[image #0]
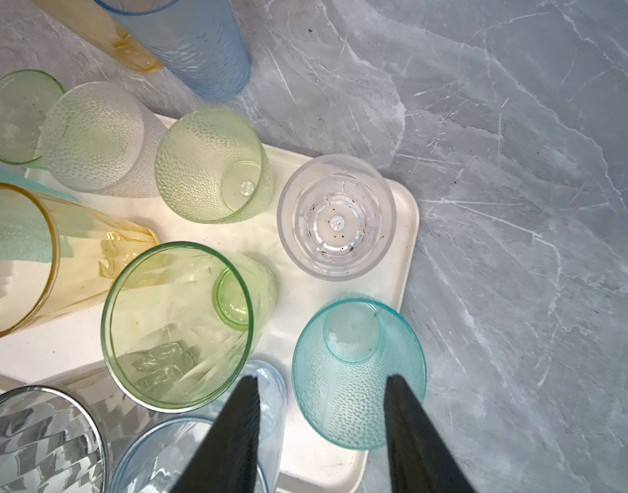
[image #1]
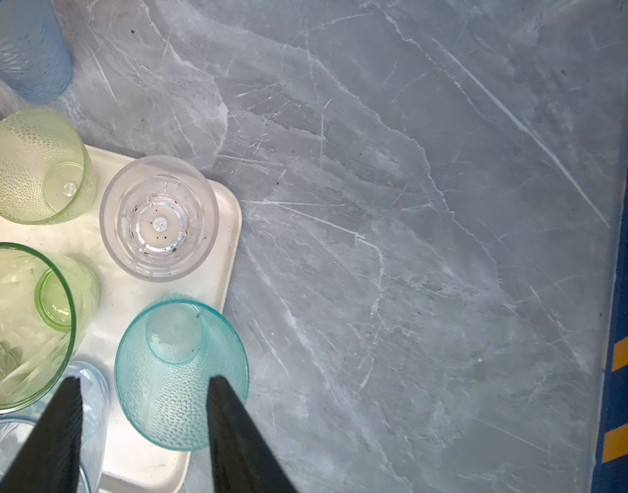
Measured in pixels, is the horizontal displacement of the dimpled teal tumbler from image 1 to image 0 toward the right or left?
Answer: right
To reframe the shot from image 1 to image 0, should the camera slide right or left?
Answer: left
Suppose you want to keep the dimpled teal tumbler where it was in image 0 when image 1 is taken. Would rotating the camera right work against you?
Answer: yes
